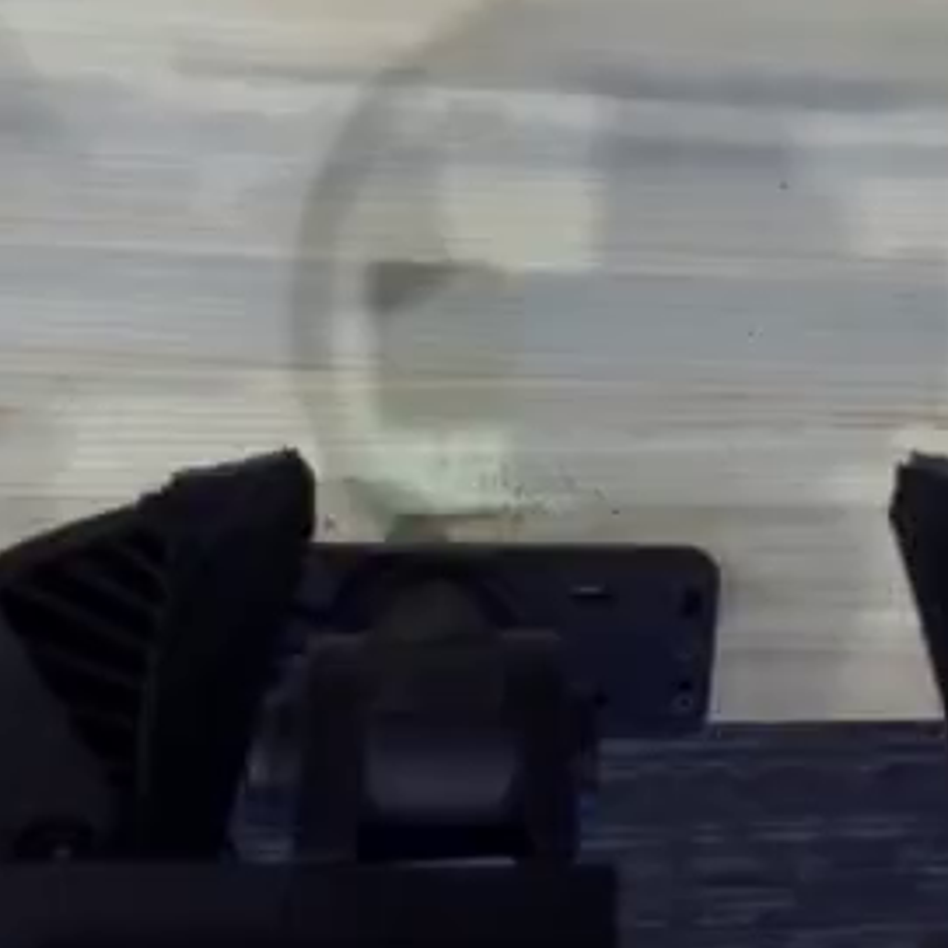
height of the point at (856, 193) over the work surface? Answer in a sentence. The point at (856, 193) is 0 mm above the work surface.
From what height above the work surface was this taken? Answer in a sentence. The lens's height over the work surface is 418 mm.
